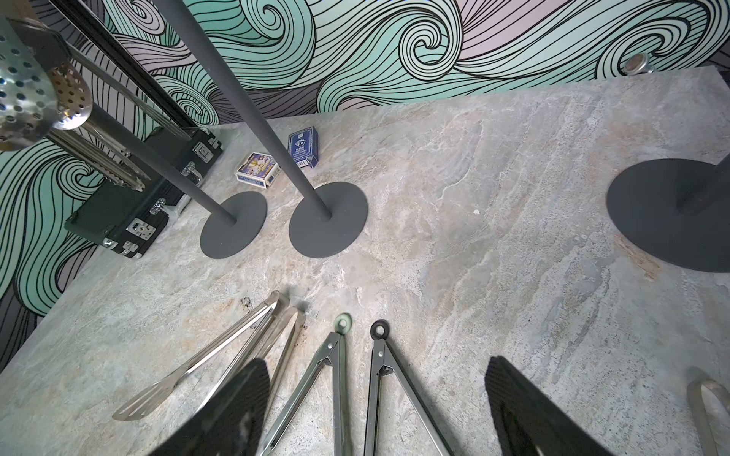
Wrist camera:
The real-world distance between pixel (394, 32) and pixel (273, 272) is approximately 45 cm.
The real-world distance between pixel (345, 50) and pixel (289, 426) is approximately 58 cm.
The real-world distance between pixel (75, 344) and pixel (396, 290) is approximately 56 cm.
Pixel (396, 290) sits 34 cm from the camera.
